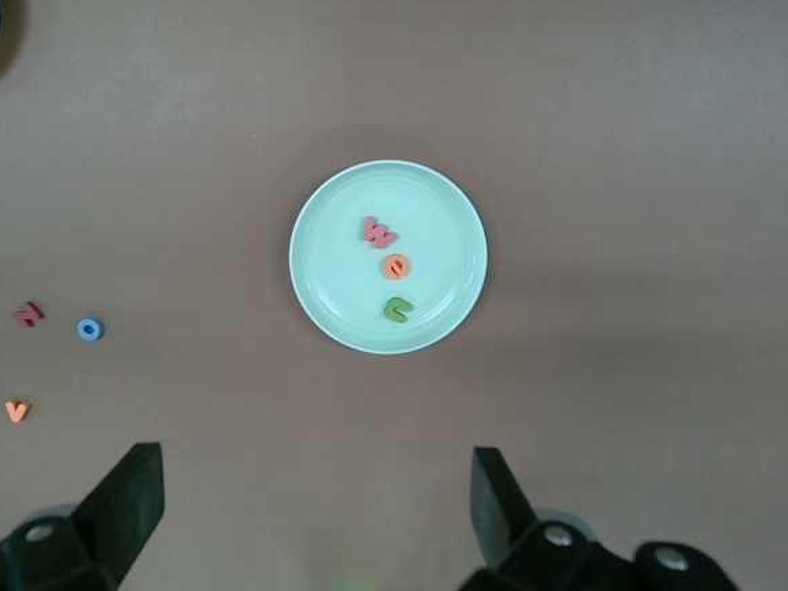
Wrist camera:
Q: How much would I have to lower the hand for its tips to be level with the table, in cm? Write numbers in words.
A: Forty centimetres
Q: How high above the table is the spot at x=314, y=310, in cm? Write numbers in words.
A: Two centimetres
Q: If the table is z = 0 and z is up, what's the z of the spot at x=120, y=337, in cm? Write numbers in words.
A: Zero centimetres
